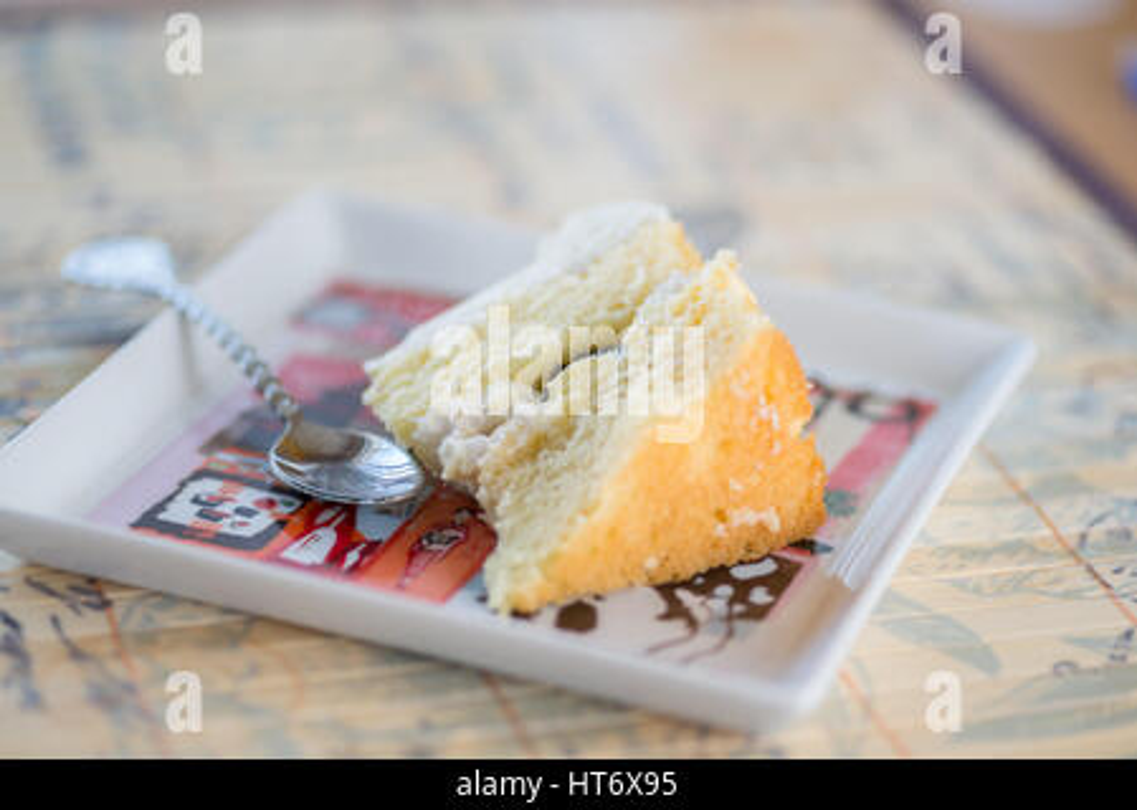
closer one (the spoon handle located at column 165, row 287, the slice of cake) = the slice of cake
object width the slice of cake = 7 cm
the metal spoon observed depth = 40 cm
